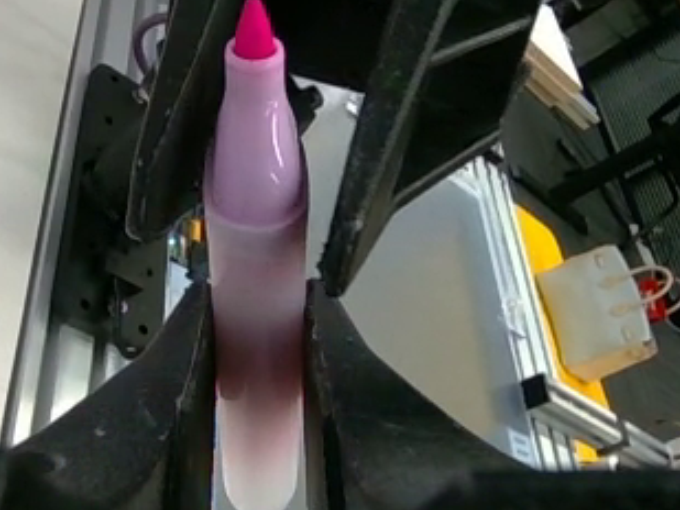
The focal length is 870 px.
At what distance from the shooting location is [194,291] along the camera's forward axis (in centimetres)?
13.7

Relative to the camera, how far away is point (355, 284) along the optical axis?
703mm

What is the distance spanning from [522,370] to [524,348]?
3.2cm

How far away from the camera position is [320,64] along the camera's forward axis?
182 mm

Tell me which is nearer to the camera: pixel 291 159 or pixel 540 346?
pixel 291 159

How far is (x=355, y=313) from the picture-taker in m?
0.685

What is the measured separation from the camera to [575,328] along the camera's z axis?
6.741 ft

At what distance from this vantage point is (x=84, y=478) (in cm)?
7.2

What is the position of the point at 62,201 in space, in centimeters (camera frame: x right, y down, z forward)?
(-16.4, -3.2, 49.7)

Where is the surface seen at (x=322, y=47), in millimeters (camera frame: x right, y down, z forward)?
(-4, -44, 180)

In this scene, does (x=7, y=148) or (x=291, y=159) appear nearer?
(x=291, y=159)

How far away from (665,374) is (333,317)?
159.53 inches

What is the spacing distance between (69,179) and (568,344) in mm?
1706

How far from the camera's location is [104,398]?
95mm

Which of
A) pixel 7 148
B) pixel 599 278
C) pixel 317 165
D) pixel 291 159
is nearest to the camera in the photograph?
pixel 291 159

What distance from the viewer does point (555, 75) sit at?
3.946 feet

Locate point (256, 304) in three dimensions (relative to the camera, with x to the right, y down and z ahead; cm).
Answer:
(-1.2, 0.7, 12.2)

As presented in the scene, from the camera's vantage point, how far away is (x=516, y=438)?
79.3 centimetres

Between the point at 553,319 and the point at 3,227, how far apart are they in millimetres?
1773

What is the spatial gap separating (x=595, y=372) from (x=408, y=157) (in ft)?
6.570

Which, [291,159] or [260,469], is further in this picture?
[260,469]

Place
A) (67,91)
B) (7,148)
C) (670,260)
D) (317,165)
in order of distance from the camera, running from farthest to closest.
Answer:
(670,260) → (317,165) → (67,91) → (7,148)

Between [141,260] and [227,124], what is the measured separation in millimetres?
418
